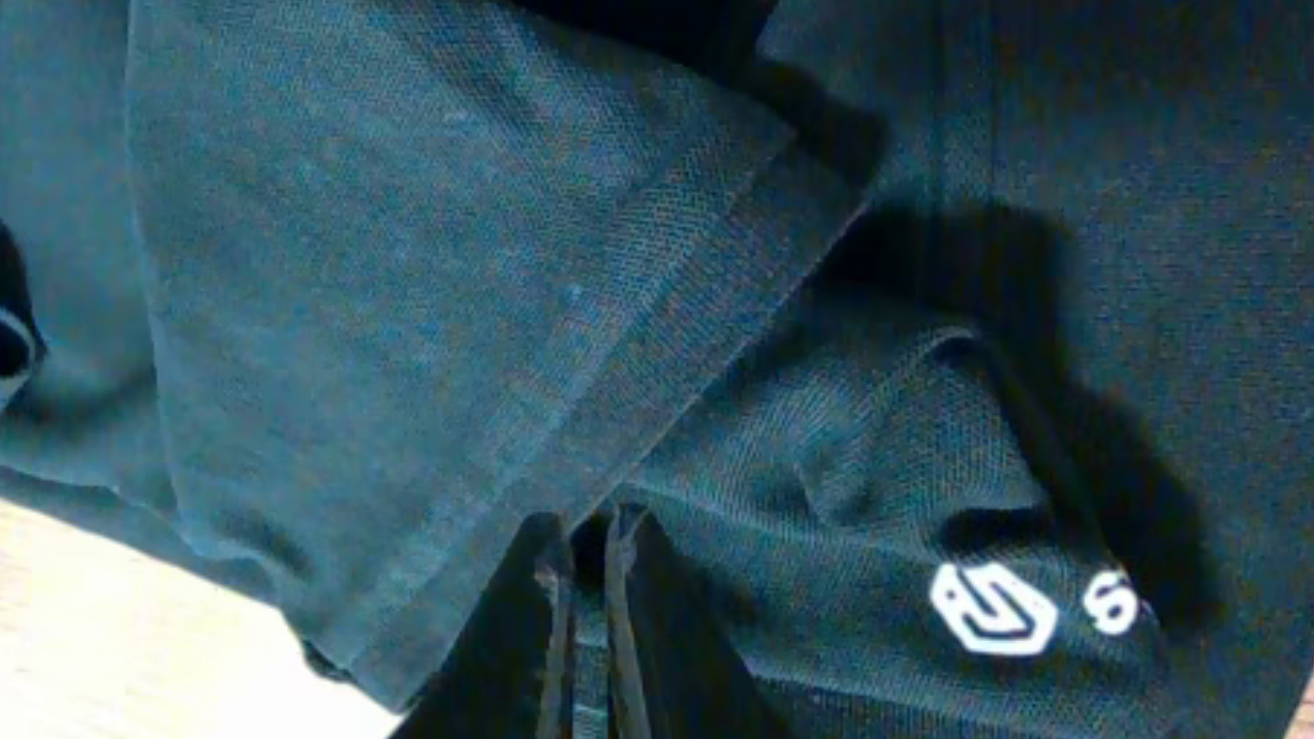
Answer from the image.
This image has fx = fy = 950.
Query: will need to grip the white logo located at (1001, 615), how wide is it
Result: 1.7 centimeters
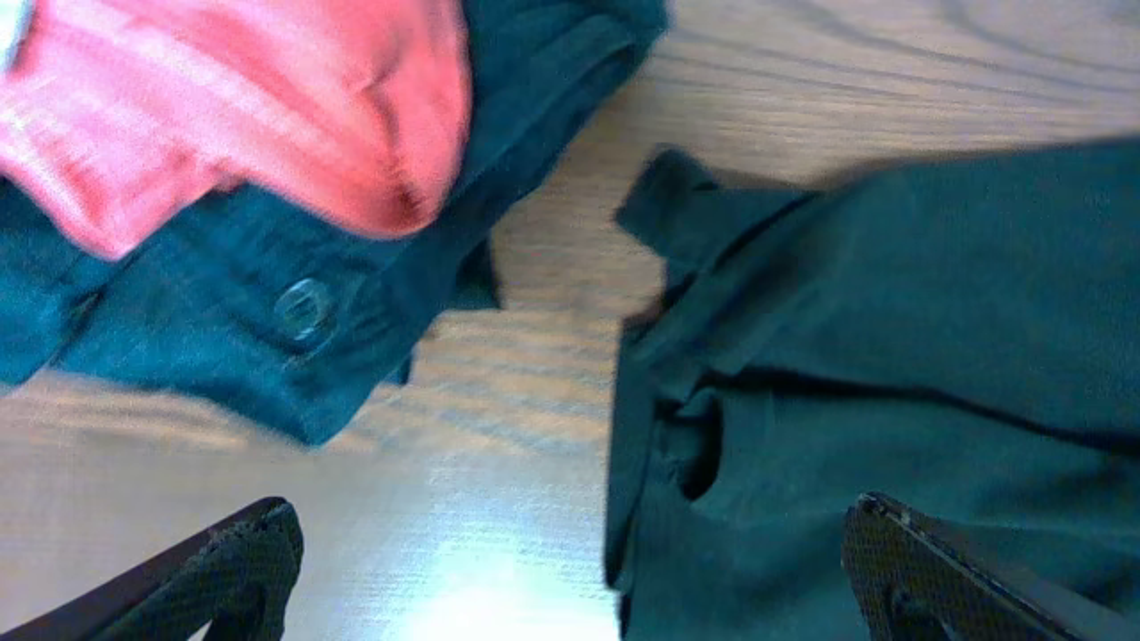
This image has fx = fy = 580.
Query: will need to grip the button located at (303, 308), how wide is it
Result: 1.9 centimeters
